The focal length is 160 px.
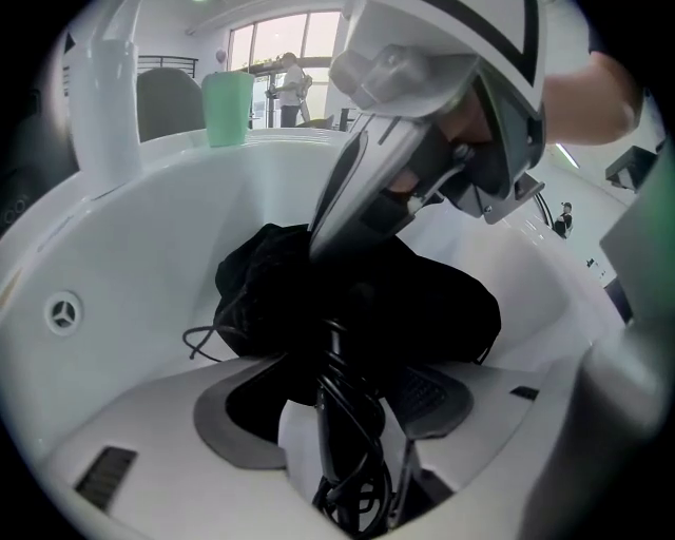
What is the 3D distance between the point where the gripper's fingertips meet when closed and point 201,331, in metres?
0.147

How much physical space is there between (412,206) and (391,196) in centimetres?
1.3

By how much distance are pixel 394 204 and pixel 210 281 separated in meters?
0.183

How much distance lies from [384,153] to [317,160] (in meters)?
0.190

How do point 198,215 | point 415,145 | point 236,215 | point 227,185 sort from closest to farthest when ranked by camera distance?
point 415,145 < point 198,215 < point 227,185 < point 236,215

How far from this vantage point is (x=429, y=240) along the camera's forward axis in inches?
8.32

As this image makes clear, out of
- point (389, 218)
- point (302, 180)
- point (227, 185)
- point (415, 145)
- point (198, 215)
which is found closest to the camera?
point (415, 145)

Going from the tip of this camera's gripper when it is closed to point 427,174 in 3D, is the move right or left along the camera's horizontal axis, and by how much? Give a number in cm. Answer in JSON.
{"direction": "right", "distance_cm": 3.1}

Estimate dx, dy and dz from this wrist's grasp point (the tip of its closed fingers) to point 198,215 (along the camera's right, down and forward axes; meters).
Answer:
(-0.138, -0.107, 0.009)

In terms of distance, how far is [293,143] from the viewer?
188 millimetres

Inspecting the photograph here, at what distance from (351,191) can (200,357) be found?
0.630ft

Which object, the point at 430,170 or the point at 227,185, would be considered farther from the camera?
the point at 227,185

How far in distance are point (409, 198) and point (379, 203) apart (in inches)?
0.63

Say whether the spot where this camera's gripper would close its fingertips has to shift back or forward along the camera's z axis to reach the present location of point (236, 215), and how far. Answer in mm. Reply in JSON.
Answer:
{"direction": "forward", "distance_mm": 59}

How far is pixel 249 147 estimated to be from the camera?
0.517 feet

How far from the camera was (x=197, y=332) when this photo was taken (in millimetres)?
126

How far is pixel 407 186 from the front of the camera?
6.1cm

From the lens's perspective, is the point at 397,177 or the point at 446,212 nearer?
the point at 397,177

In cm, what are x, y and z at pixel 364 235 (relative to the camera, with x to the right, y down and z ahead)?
(1.5, -1.8, 7.8)

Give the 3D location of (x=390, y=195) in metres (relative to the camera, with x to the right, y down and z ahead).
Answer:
(0.024, -0.033, 0.062)

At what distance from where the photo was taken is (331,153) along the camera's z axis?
0.621 feet

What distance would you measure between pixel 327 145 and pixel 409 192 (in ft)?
0.631

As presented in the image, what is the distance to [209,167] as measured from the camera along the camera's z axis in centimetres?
11.5

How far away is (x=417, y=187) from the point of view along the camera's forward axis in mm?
61

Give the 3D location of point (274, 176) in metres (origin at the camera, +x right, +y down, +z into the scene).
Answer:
(-0.091, -0.144, 0.210)

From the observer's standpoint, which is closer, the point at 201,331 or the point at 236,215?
the point at 201,331

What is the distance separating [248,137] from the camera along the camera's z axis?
0.169m
